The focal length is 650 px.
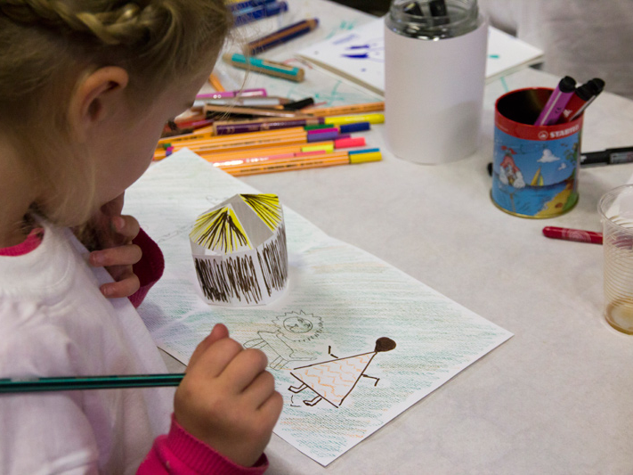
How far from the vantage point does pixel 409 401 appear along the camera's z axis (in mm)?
515

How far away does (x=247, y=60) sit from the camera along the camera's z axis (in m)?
0.57

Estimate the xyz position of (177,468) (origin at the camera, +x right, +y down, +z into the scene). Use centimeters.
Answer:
(-9, 15, 42)

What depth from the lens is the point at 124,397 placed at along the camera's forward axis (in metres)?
0.50

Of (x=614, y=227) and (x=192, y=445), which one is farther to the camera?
(x=614, y=227)

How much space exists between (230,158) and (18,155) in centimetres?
43

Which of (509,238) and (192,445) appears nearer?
(192,445)

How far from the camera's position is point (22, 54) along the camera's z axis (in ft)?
1.21

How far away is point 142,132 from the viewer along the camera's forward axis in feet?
1.53

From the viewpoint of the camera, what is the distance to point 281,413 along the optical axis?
1.70 ft

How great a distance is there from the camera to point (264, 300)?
63 cm

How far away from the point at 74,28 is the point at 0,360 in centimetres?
20

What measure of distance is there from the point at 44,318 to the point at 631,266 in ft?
1.52

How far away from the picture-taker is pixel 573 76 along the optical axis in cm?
114

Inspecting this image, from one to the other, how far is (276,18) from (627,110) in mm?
613

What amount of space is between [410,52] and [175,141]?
0.34 m

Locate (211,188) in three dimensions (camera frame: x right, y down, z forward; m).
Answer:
(-0.13, -0.06, 0.79)

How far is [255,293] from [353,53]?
0.55 meters

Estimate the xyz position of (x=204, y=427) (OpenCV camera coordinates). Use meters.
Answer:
(-0.07, 0.12, 0.43)

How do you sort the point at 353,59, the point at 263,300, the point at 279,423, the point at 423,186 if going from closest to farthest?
the point at 279,423
the point at 263,300
the point at 423,186
the point at 353,59

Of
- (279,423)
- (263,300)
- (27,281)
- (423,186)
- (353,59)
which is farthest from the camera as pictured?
(353,59)

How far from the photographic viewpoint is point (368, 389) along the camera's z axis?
1.74 feet

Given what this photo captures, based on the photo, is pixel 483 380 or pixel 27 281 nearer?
pixel 27 281
